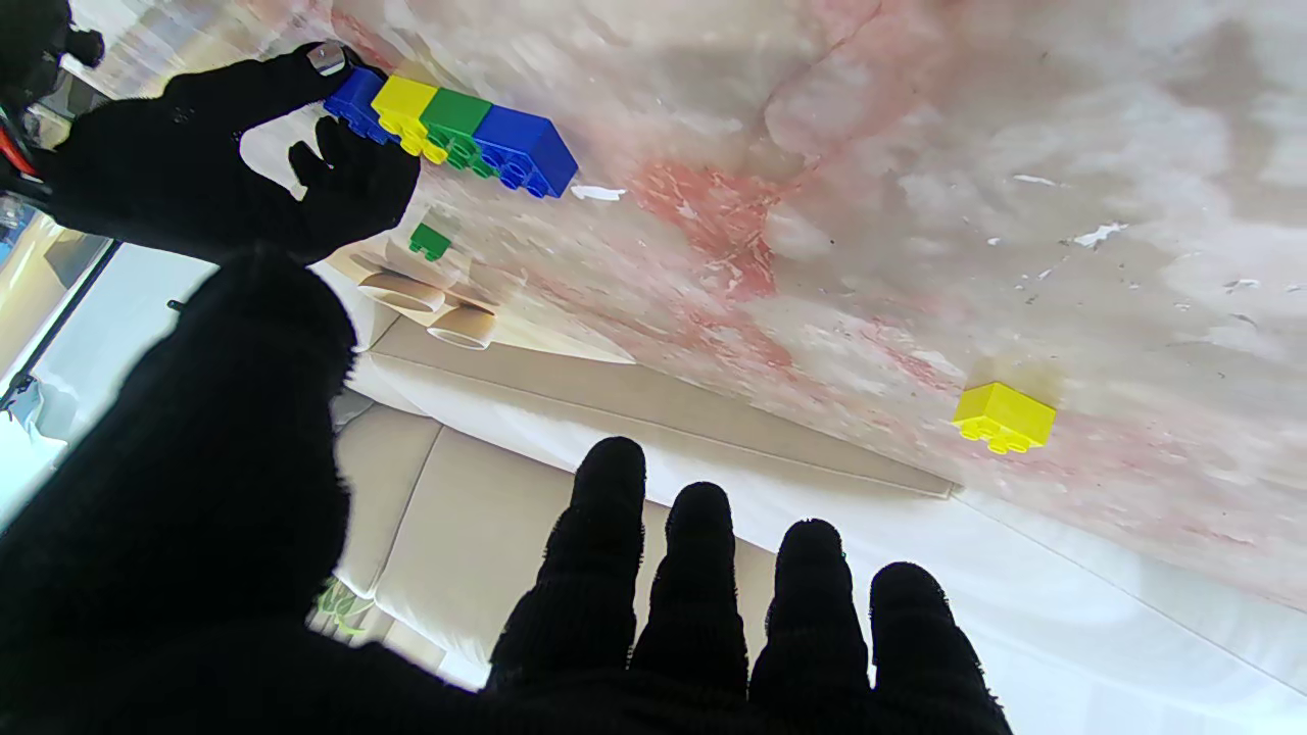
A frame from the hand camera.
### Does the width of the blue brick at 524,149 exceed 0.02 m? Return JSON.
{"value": true}

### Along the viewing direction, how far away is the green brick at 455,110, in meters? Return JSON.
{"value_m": 0.243}

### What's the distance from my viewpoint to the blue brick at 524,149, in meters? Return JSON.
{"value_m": 0.228}

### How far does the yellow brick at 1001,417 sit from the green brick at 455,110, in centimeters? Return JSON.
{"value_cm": 28.6}

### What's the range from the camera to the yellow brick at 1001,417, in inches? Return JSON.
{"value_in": 10.4}

